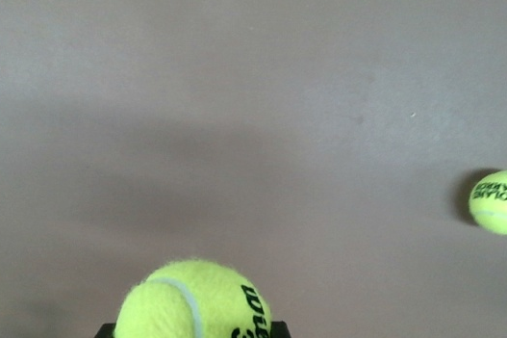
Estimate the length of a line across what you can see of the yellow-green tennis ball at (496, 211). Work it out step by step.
Actual size: about 6.3 cm
Edge pixels: (496, 172), (496, 233)
Size in the image = 233 - 172 = 61 px
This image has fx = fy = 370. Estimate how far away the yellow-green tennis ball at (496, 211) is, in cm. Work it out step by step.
Depth = focal length * actual size / size in the image = 370 * 6.3 / 61 = 38.2 cm
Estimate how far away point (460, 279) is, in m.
0.447
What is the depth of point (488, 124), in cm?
40.9
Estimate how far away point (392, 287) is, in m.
0.463
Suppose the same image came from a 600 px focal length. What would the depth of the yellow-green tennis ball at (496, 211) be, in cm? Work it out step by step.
Depth = focal length * actual size / size in the image = 600 * 6.3 / 61 = 62.0 cm
